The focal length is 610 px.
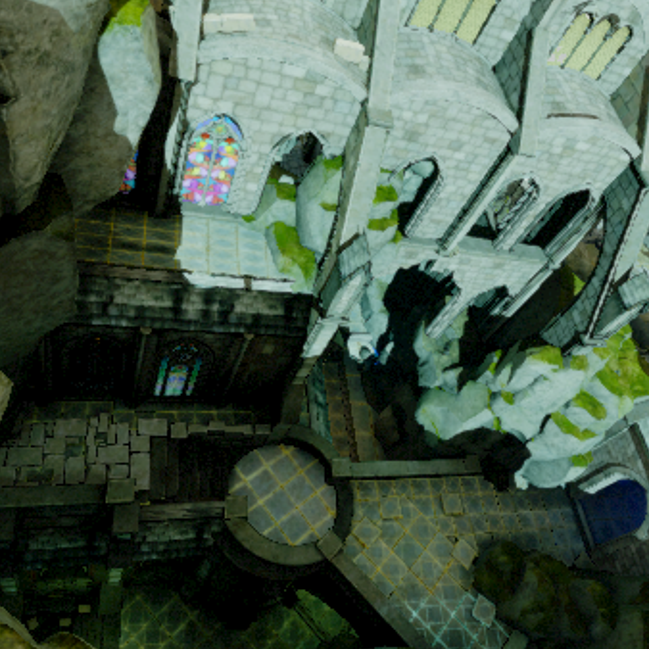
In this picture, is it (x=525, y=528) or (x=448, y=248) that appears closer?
(x=448, y=248)

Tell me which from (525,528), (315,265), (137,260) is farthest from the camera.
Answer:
(525,528)

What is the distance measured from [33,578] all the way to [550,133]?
1097 inches

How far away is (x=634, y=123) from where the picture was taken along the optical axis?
23.2 m

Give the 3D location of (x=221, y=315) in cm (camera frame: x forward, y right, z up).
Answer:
(2267, -359, 39)

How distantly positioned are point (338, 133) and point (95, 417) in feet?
48.6

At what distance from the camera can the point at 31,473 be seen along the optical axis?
24050 mm

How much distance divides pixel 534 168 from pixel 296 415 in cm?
1402

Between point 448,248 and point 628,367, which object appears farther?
point 628,367

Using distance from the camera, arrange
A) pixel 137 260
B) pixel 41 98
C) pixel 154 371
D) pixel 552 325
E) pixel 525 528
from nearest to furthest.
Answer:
pixel 41 98
pixel 137 260
pixel 154 371
pixel 552 325
pixel 525 528

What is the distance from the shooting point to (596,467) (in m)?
30.7

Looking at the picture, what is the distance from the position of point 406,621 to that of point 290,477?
7.66m

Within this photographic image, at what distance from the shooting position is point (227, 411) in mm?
27600

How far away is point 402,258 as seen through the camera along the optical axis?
26676 mm

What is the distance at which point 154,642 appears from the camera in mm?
30627

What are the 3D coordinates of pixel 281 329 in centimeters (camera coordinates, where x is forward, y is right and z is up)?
(2344, -151, -10)

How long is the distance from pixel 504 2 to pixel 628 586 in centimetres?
2483

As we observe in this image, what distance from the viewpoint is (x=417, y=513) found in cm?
2925

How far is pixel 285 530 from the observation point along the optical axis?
89.1ft

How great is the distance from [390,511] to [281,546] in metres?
5.66

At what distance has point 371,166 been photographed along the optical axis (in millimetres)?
19626

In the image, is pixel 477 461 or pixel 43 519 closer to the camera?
pixel 43 519

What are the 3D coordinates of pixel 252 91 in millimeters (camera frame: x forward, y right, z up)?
(18801, -2146, 7237)
